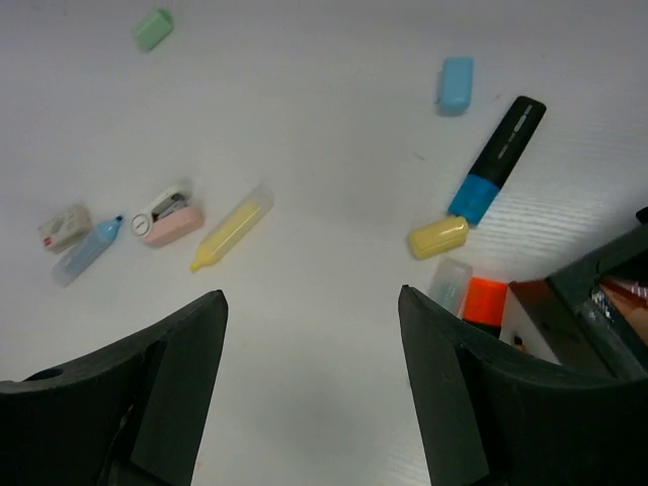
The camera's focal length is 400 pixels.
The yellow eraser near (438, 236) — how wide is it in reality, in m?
That'd be about 0.024 metres.
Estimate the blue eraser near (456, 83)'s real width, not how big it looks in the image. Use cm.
Around 2.5 centimetres, I'd say.
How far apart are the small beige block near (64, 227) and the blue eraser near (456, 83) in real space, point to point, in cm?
Estimated: 41.1 centimetres.
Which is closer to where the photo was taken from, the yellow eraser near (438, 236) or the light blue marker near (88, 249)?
The yellow eraser is closer to the camera.
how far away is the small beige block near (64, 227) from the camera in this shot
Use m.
0.422 metres, roughly.
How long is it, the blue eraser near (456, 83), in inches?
Around 1.8 inches long.
